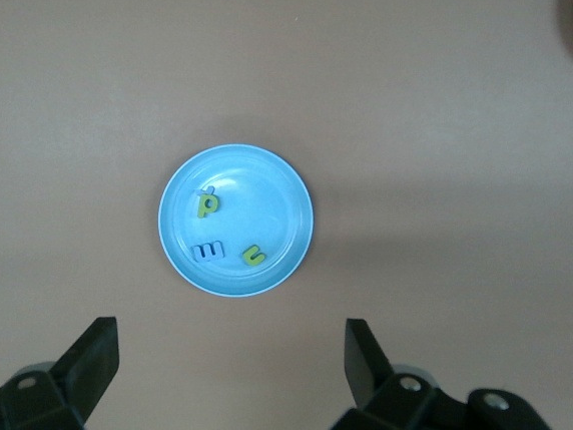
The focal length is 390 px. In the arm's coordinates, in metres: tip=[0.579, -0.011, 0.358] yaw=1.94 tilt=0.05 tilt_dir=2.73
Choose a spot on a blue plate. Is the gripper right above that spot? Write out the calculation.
Blue plate: at (235, 209)
Spot straight below the gripper: (238, 226)
Offset right in the image ≈ -0.003 m
Offset up in the image ≈ 0.023 m
Image right, in the arm's axes = (cos(yaw), sin(yaw)) = (cos(1.94), sin(1.94)) = (-0.361, 0.933)
Image up, in the arm's axes = (-sin(yaw), cos(yaw)) = (-0.933, -0.361)
Move = offset right * image right + offset up * image up = -0.003 * (-0.361, 0.933) + 0.023 * (-0.933, -0.361) = (-0.020, -0.011) m
Goal = tip + move = (0.579, -0.011) + (-0.020, -0.011) = (0.559, -0.022) m
Length of the move = sqrt((-0.020)^2 + (-0.011)^2) = 0.023 m
Lined up (within 0.02 m)? 0.023 >= 0.02, so no
